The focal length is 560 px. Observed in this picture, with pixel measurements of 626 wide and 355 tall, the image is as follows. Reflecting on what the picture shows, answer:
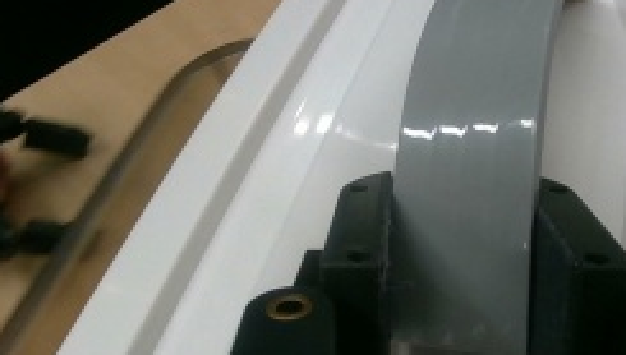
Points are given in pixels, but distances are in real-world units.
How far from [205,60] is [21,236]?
168mm

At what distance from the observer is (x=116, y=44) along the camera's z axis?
528 mm

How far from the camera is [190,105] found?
252 mm

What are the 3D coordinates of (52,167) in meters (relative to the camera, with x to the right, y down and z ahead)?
(-0.188, -0.007, 0.439)

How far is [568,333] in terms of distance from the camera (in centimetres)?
7.1

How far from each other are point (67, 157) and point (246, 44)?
9.11 inches

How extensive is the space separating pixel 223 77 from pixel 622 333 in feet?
0.711

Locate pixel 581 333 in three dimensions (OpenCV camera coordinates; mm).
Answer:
(36, 21, 70)

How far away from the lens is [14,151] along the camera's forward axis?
462 mm

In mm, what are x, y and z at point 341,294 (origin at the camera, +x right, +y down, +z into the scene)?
(4, 16, 75)

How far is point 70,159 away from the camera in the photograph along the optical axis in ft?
1.444

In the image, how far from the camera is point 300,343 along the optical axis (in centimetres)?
6.4

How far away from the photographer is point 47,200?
1.368ft

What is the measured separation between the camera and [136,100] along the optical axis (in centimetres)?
46.8

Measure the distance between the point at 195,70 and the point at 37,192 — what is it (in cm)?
23.2

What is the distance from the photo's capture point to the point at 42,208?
0.413 m
